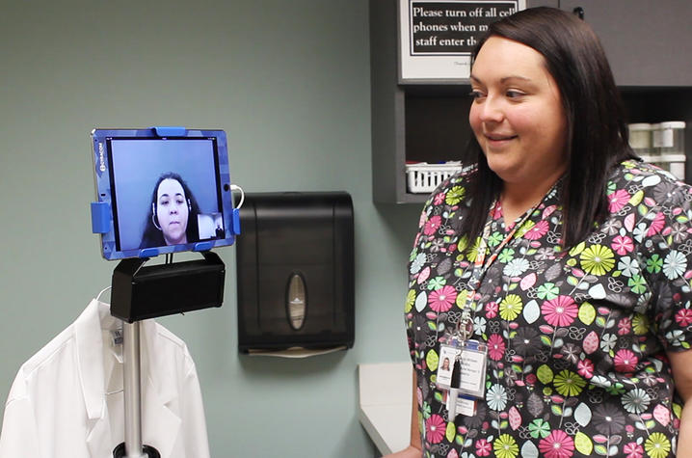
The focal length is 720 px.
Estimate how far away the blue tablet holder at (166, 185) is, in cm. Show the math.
Edges: (90, 205), (240, 205)
Real span ≈ 21.8 cm
Apparent span = 240 - 90 = 150 px
Distance = focal length × real span / apparent span = 720 × 21.8 / 150 = 104.6 cm
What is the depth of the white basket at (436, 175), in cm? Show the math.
Edges: (405, 170), (461, 169)
Real span ≈ 13.9 cm
Apparent span = √((461 - 405)² + (170 - 169)²) = 56 px
Distance = focal length × real span / apparent span = 720 × 13.9 / 56 = 178.7 cm
